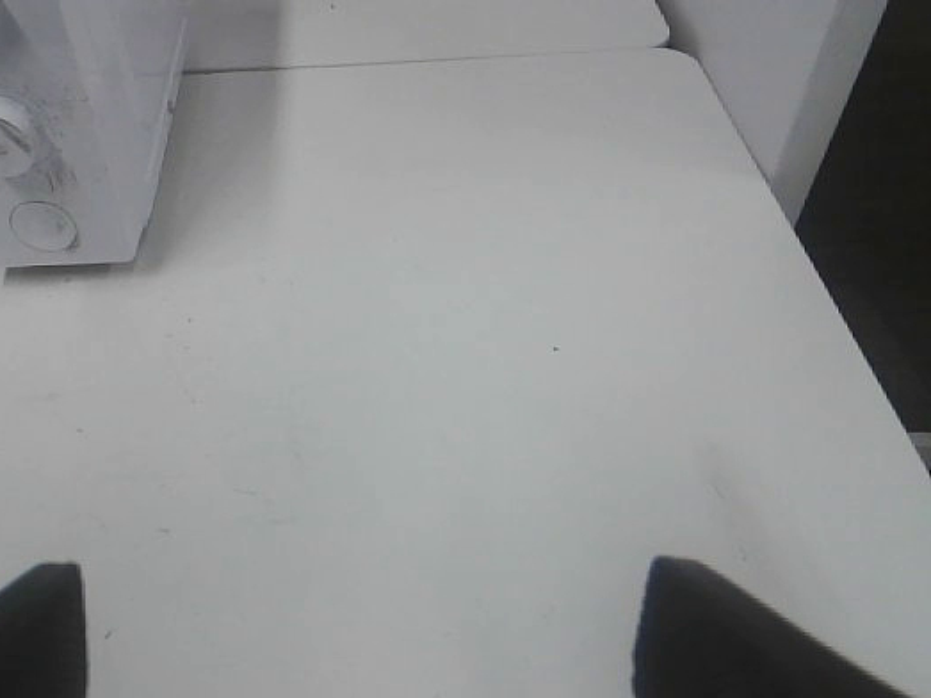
Is the round button on the gripper's right or left side? Use a full sentence. To line up with the round button, the gripper must shift left.
How far forward is the round button, measured from the fingertips along where the gripper points? Round it. Use a full sentence. Projected onto the approach axis, the distance from the fingertips to the round button comes to 41 cm.
What distance lies between the white boxy microwave oven and the tips of the gripper? Round it. Use a full sentence. The distance separating the white boxy microwave oven from the fingertips is 40 cm.
How much do I need to move up or down, in my own frame, to center the gripper on the round white dial? Round it. Use a full sentence. In the gripper's frame, the round white dial sits relative to its pointing line, up or down, at 3 cm up.
